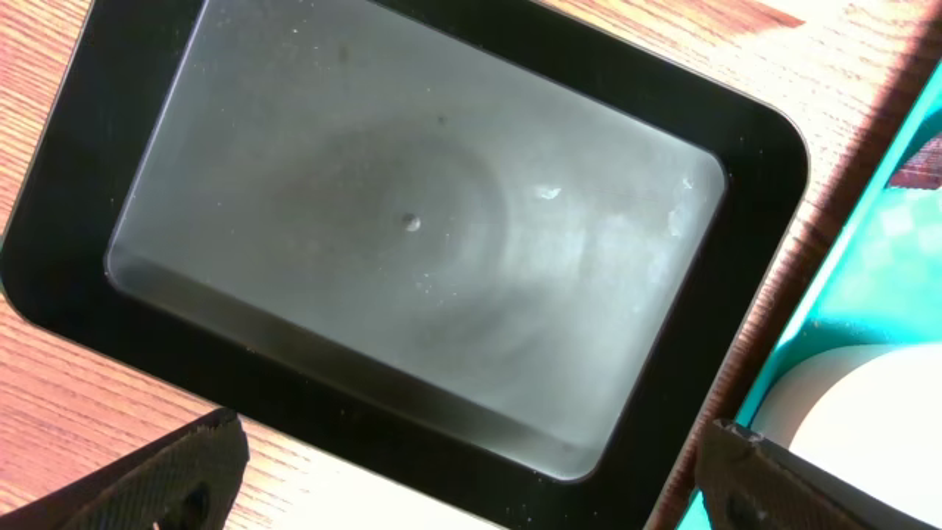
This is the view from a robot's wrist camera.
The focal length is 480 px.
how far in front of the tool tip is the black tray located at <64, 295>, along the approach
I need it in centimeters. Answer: 10.4
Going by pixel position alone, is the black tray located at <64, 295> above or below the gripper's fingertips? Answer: above
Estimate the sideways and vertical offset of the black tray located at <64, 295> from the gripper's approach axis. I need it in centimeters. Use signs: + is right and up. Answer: (-17.3, -2.7)
